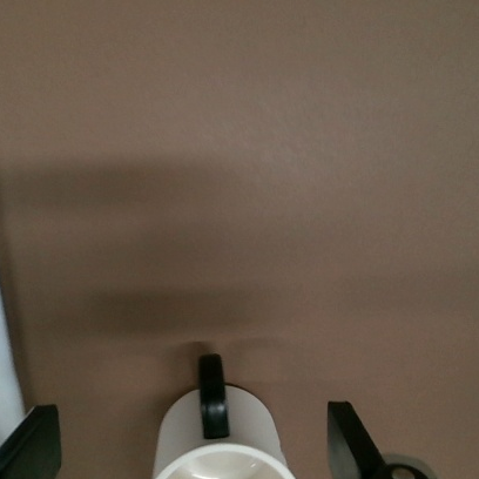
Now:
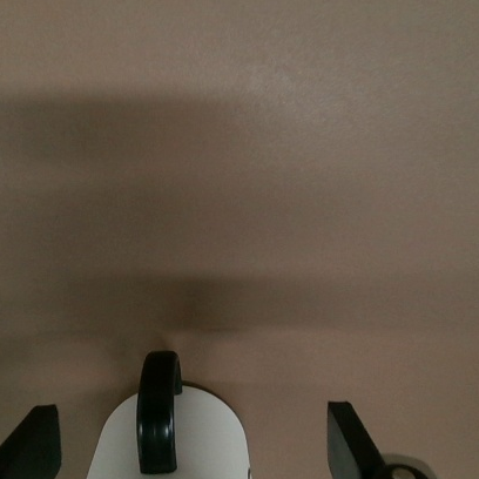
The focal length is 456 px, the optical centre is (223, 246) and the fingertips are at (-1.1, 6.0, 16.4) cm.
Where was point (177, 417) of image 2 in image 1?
[224, 405]
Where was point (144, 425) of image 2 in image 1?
[205, 404]
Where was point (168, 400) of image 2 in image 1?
[220, 386]
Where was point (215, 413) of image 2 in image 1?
[251, 404]
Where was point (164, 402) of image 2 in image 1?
[218, 386]
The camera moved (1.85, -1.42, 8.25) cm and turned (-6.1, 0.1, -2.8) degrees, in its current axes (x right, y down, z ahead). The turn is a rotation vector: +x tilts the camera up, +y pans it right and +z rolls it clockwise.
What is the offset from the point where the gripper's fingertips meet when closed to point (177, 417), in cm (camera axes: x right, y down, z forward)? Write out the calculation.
In image 1: (224, 405)
Lens distortion: small
Without the rotation = (224, 405) rotated by (6.1, -0.1, 2.8) degrees = (217, 352)
Shift in y = 352 - 417 = -65 px
Pixels from centre = 352 - 246 = 106 px
Depth = (focal length * move down - pixels from centre * move ahead) / shift = (456 * (-1.42) - 106 * 8.25) / (-65) = (-647.52 - 874.5) / (-65) = -1522.02 / (-65) = 23.4 cm
Right of the camera = (x - centre x) * depth / focal length = (177 - 223) * 23.4 / 456 = -2.4 cm
Down from the camera = (y - centre y) * depth / focal length = (417 - 246) * 23.4 / 456 = 8.8 cm
From the fingertips = (right, down, depth) - fingertips = (-2.4, 8.8, 23.4) - (-1.1, 6.0, 16.4) = (-1.3, 2.8, 7.0) cm
Would closing now pinch that exact spot? no
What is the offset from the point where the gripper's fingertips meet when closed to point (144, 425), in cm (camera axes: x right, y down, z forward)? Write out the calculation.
In image 1: (205, 404)
Lens distortion: small
Without the rotation = (205, 404) rotated by (6.1, -0.1, 2.8) degrees = (198, 350)
Shift in y = 350 - 425 = -75 px
Pixels from centre = 350 - 246 = 104 px
Depth = (focal length * move down - pixels from centre * move ahead) / shift = (456 * (-1.42) - 104 * 8.25) / (-75) = (-647.52 - 858) / (-75) = -1505.52 / (-75) = 20.1 cm
Right of the camera = (x - centre x) * depth / focal length = (144 - 223) * 20.1 / 456 = -3.5 cm
Down from the camera = (y - centre y) * depth / focal length = (425 - 246) * 20.1 / 456 = 7.9 cm
From the fingertips = (right, down, depth) - fingertips = (-3.5, 7.9, 20.1) - (-1.1, 6.0, 16.4) = (-2.4, 1.9, 3.7) cm
Would closing now pinch that exact spot? no
